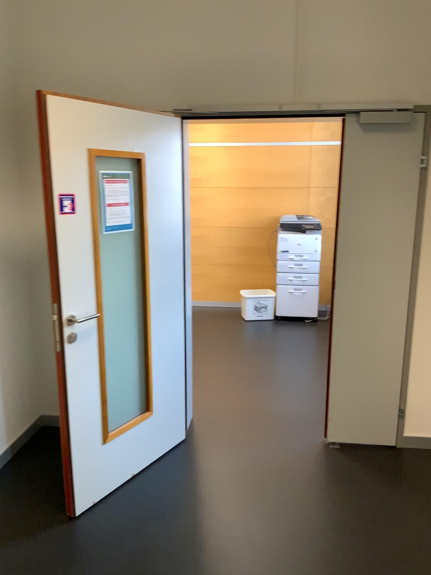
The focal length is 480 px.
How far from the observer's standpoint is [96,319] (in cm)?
233

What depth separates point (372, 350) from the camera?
2.92 meters

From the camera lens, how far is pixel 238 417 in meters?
3.40

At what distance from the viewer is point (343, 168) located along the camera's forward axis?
2742mm

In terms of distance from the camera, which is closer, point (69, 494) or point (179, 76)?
point (69, 494)

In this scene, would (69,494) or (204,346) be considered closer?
(69,494)

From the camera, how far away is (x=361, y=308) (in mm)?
2875

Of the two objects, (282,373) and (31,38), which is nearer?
(31,38)

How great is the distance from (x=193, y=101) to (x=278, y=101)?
48 centimetres

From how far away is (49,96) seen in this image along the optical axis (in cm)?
202

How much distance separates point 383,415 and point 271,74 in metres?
2.15

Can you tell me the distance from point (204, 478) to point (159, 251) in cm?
130

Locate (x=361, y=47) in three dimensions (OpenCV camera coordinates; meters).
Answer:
(0.80, -1.27, 2.61)

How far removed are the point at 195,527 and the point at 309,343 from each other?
9.52 ft

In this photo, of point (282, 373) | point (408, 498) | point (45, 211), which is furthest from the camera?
point (282, 373)

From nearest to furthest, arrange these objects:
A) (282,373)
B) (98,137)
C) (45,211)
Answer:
(45,211), (98,137), (282,373)

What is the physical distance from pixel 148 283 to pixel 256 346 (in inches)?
98.2

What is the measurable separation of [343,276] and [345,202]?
0.44 m

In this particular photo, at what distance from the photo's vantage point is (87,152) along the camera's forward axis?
2176 millimetres

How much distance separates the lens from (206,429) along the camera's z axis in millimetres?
3236

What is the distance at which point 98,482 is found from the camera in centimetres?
251

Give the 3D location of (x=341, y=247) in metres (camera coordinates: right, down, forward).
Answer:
(0.75, -0.20, 2.83)

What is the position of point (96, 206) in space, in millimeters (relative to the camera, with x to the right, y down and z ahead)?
(-557, -352, 2262)
